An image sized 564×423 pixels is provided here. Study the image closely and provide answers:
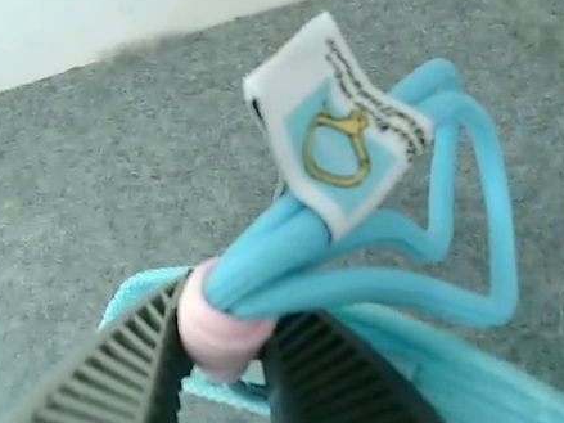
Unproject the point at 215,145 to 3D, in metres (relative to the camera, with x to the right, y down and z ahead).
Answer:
(-0.040, -0.039, 0.347)

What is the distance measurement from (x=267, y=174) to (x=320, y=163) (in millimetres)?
244

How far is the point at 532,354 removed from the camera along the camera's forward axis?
0.973ft

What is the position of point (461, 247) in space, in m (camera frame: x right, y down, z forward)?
(0.097, 0.019, 0.317)

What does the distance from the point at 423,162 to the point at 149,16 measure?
0.690 ft

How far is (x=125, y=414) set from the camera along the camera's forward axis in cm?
8.7

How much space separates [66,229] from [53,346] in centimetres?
6.7

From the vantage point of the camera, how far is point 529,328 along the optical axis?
30.1cm

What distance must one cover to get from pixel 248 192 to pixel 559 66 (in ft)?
0.655

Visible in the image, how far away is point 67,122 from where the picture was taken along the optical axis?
1.192ft

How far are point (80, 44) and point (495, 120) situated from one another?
276 mm

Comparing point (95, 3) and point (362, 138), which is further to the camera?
point (95, 3)

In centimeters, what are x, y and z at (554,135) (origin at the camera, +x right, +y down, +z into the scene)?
(15.5, -4.3, 33.5)

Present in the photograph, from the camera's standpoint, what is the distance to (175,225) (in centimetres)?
33.3

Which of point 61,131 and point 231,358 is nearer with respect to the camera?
point 231,358

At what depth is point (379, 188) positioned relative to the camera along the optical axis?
0.099 metres

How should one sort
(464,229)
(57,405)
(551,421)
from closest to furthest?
(57,405) < (551,421) < (464,229)

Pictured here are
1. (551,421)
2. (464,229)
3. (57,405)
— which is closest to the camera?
(57,405)

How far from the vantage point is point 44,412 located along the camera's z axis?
85mm

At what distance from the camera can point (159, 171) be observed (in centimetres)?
34.5

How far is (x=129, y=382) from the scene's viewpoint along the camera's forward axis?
0.093 m

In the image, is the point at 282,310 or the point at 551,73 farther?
the point at 551,73

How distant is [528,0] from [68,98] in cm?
29.8
